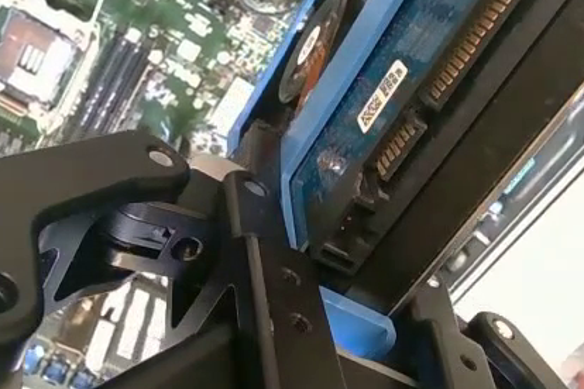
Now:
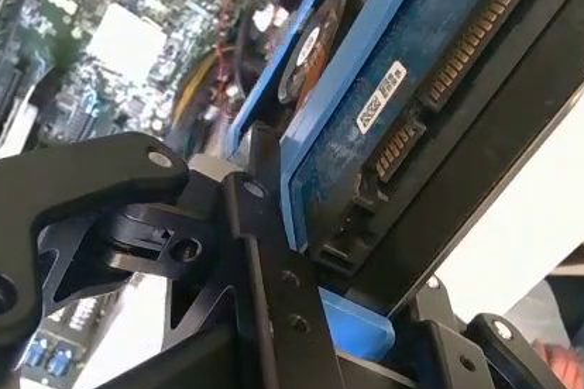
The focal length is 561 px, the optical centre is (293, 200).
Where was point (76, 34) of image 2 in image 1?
[197, 105]
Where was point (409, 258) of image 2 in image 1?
on the gripper
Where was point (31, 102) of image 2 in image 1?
hidden
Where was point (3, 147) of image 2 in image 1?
hidden
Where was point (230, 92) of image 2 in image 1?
hidden
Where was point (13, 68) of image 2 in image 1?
hidden
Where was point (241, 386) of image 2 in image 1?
on the gripper
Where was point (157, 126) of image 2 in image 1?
hidden
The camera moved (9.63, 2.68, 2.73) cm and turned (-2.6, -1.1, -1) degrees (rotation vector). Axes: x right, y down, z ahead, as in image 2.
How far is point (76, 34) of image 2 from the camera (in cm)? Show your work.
Same point in image 1: (197, 105)
Lens distortion: small
With the camera's turn undone = (197, 105) rotated by (2.6, 1.1, 1) degrees = (209, 77)
Disparity in x = 209 − 76 = 133 px
Pixels from centre = 209 − 293 = -84 px
Depth = (focal length × move right − pixels from centre × move ahead) / disparity = (561 × 9.63 − (-84) × 2.73) / 133 = (5402.43 − (-229.32)) / 133 = 5631.75 / 133 = 42.3 cm
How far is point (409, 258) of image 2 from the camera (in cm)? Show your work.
Same point in image 1: it moves with the camera, so can't triangulate
Depth ≈ 11.1 cm
